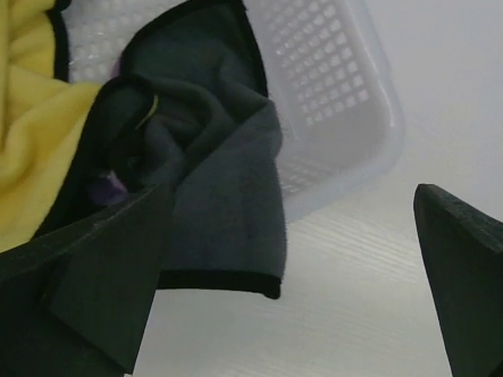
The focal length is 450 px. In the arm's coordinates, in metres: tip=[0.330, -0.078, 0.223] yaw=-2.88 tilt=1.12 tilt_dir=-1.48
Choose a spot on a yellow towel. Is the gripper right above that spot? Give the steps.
Yellow towel: at (16, 118)
Going straight down, the gripper lands at: (240, 208)
Error right in the image ~ -0.133 m
Error up in the image ~ 0.061 m
Image right, in the arm's axes = (cos(yaw), sin(yaw)) = (cos(-2.88), sin(-2.88)) = (-0.966, -0.259)
Image up, in the arm's axes = (-sin(yaw), cos(yaw)) = (0.259, -0.966)
Move = error right * image right + error up * image up = -0.133 * (-0.966, -0.259) + 0.061 * (0.259, -0.966) = (0.144, -0.024) m
Goal = tip + move = (0.330, -0.078) + (0.144, -0.024) = (0.474, -0.102) m
Length of the move = sqrt(0.144**2 + (-0.024)**2) = 0.146 m
Lined up (within 0.02 m)? 0.146 >= 0.02, so no
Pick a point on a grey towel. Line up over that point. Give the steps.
Grey towel: at (212, 137)
Going straight down, the gripper lands at: (240, 208)
Error right in the image ~ -0.008 m
Error up in the image ~ 0.052 m
Image right, in the arm's axes = (cos(yaw), sin(yaw)) = (cos(-2.88), sin(-2.88)) = (-0.966, -0.259)
Image up, in the arm's axes = (-sin(yaw), cos(yaw)) = (0.259, -0.966)
Move = error right * image right + error up * image up = -0.008 * (-0.966, -0.259) + 0.052 * (0.259, -0.966) = (0.021, -0.048) m
Goal = tip + move = (0.330, -0.078) + (0.021, -0.048) = (0.351, -0.126) m
Length of the move = sqrt(0.021**2 + (-0.048)**2) = 0.052 m
Lined up before moving (within 0.02 m)? 0.052 >= 0.02, so no
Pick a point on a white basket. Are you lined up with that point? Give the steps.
White basket: at (326, 67)
Going straight down, the gripper lands at: (240, 208)
Error right in the image ~ 0.070 m
Error up in the image ~ 0.107 m
Image right, in the arm's axes = (cos(yaw), sin(yaw)) = (cos(-2.88), sin(-2.88)) = (-0.966, -0.259)
Image up, in the arm's axes = (-sin(yaw), cos(yaw)) = (0.259, -0.966)
Move = error right * image right + error up * image up = 0.070 * (-0.966, -0.259) + 0.107 * (0.259, -0.966) = (-0.040, -0.121) m
Goal = tip + move = (0.330, -0.078) + (-0.040, -0.121) = (0.290, -0.199) m
Length of the move = sqrt((-0.040)**2 + (-0.121)**2) = 0.127 m
Lined up (within 0.02 m)? 0.127 >= 0.02, so no
